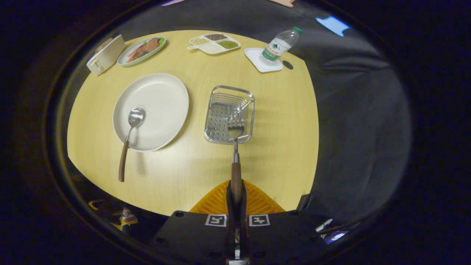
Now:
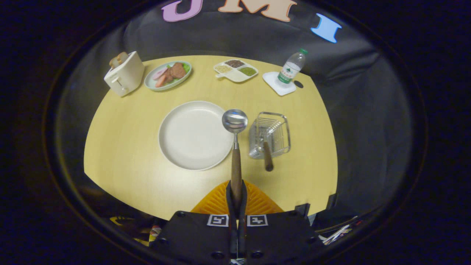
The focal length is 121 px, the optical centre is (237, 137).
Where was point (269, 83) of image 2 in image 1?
[250, 58]
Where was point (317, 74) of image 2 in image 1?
[312, 60]
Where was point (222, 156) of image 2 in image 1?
[171, 140]
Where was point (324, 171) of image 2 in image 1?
[301, 166]
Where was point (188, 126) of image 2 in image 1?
[144, 103]
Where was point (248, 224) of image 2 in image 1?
on the gripper
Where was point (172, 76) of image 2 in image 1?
[143, 51]
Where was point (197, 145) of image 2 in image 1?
[149, 125]
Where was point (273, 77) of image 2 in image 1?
[257, 53]
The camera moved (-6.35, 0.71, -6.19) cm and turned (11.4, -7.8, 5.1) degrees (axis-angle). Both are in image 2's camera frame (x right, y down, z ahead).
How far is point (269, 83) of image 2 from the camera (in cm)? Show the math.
Match in image 1: (250, 58)
Lens distortion: too large to triangulate
Estimated depth ≈ 44.7 cm
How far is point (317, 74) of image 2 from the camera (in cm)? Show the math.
Match in image 1: (312, 60)
Lens distortion: too large to triangulate
Estimated depth ≈ 55.2 cm
